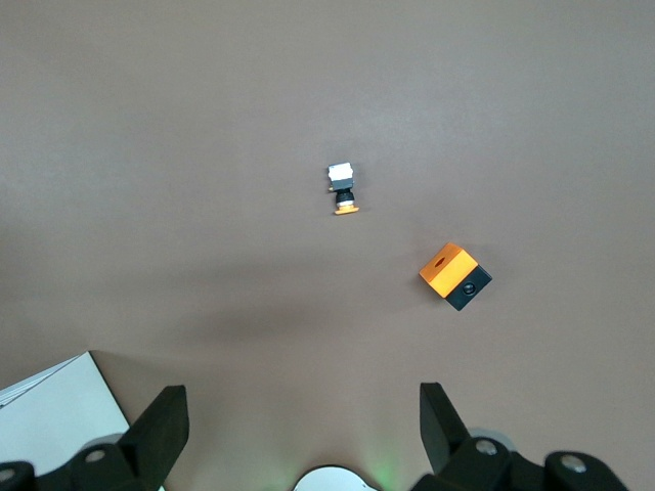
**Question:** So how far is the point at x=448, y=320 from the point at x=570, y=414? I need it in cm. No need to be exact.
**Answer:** 28 cm.

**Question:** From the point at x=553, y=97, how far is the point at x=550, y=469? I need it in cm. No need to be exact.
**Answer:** 65 cm.

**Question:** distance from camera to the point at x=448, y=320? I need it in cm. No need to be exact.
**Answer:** 67 cm.

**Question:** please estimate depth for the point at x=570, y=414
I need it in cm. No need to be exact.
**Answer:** 69 cm.

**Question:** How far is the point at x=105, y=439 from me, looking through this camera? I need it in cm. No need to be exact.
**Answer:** 63 cm.

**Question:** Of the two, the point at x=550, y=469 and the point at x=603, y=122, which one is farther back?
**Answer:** The point at x=603, y=122.

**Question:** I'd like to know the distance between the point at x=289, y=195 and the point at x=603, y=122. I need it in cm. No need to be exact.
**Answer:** 51 cm.

